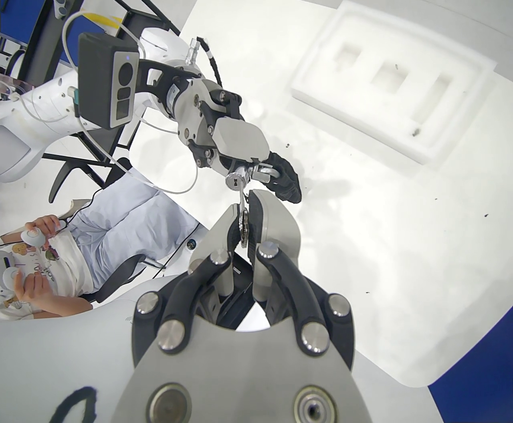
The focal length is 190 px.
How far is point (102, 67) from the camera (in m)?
0.13
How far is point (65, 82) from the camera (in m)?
0.24
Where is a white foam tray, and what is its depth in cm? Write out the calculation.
Position in the image: (389, 77)
Edges: (364, 132), (420, 26)
Size in the image = √((420 − 364)² + (132 − 26)²) = 120 px
Real size ≈ 21.8 cm
Distance = focal length × real size ÷ size in the image = 190 × 21.8 ÷ 120 = 34.5 cm
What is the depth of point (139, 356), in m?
0.06
